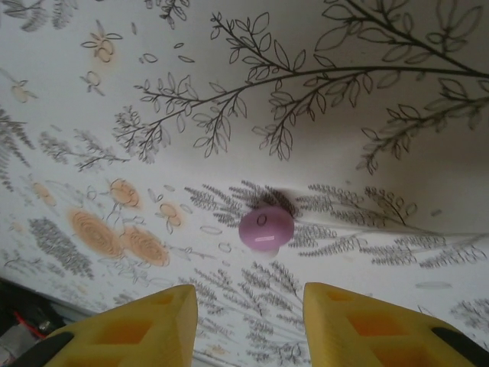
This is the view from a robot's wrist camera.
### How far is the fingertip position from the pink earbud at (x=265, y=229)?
2.3 cm

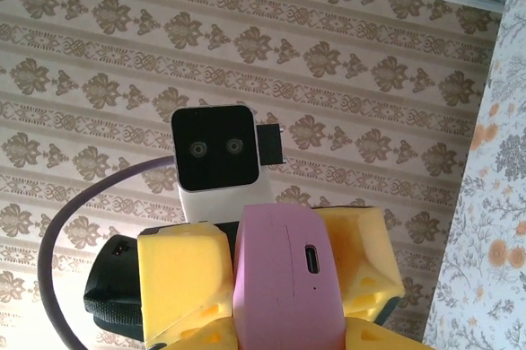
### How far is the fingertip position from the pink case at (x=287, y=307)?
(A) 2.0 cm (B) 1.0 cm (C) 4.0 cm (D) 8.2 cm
A

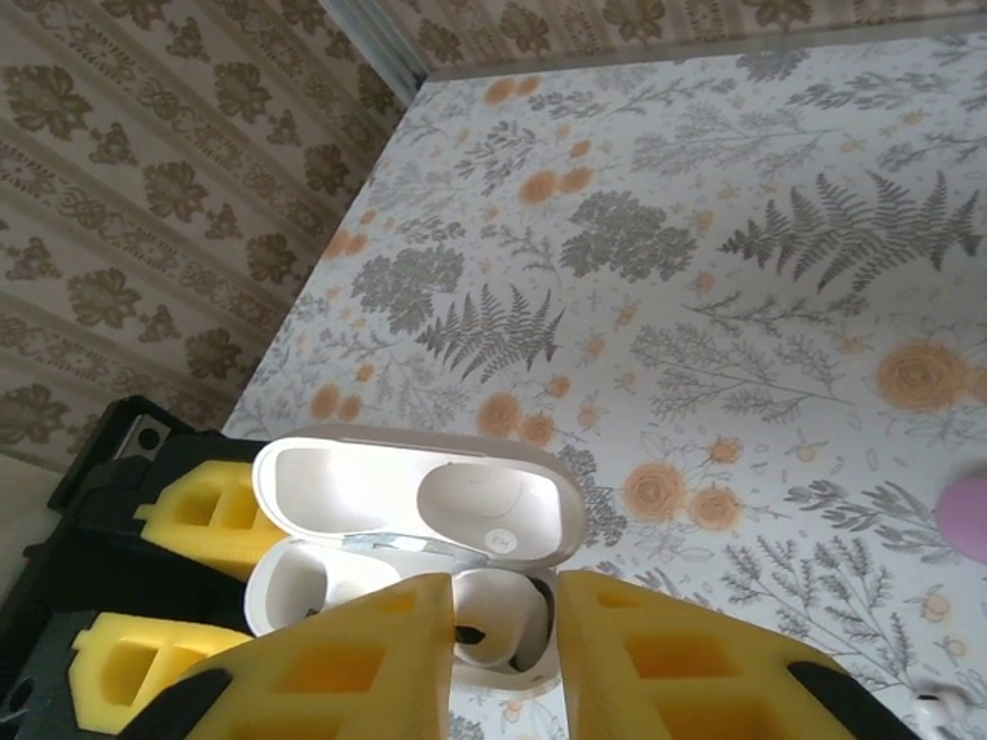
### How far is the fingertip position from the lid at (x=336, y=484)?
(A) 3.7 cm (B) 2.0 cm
A

